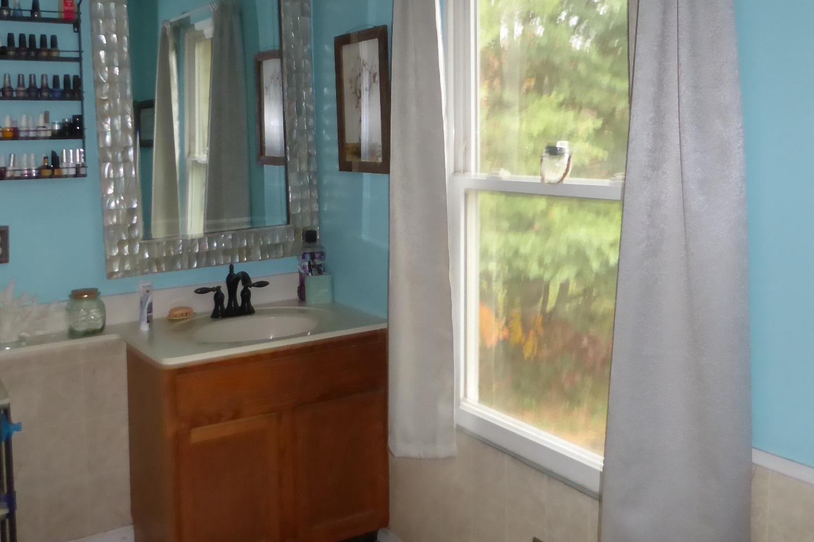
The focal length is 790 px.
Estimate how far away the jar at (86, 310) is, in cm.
261.2
